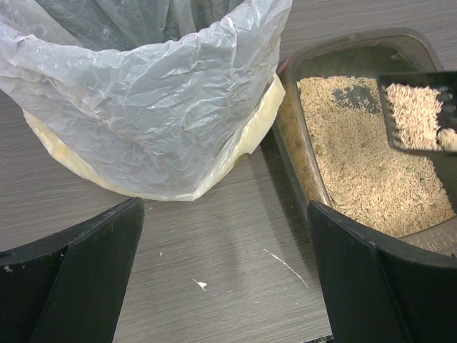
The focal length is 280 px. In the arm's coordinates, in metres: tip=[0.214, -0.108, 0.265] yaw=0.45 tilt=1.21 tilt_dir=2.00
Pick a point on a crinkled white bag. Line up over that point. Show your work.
Crinkled white bag: at (154, 119)
Where the gripper would land: (214, 243)
Error right in the picture ≈ -0.044 m
Error up in the picture ≈ 0.056 m
Picture right, in the arm's axes = (cos(yaw), sin(yaw)) = (cos(0.45), sin(0.45)) = (0.900, 0.435)
Picture up, in the arm's axes = (-sin(yaw), cos(yaw)) = (-0.435, 0.900)
Move = error right * picture right + error up * picture up = -0.044 * (0.900, 0.435) + 0.056 * (-0.435, 0.900) = (-0.064, 0.031) m
Target = tip + move = (0.214, -0.108) + (-0.064, 0.031) = (0.150, -0.077) m
Length of the move = sqrt((-0.064)^2 + 0.031^2) = 0.071 m
Lined up already (within 0.02 m)? 0.071 >= 0.02, so no
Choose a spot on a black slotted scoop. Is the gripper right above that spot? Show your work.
Black slotted scoop: at (443, 81)
Where the gripper would land: (214, 243)
Error right in the picture ≈ 0.248 m
Error up in the picture ≈ 0.166 m
Picture right, in the arm's axes = (cos(yaw), sin(yaw)) = (cos(0.45), sin(0.45)) = (0.900, 0.435)
Picture up, in the arm's axes = (-sin(yaw), cos(yaw)) = (-0.435, 0.900)
Move = error right * picture right + error up * picture up = 0.248 * (0.900, 0.435) + 0.166 * (-0.435, 0.900) = (0.151, 0.257) m
Target = tip + move = (0.214, -0.108) + (0.151, 0.257) = (0.365, 0.149) m
Length of the move = sqrt(0.151^2 + 0.257^2) = 0.298 m
Lined up (within 0.02 m)? 0.298 >= 0.02, so no
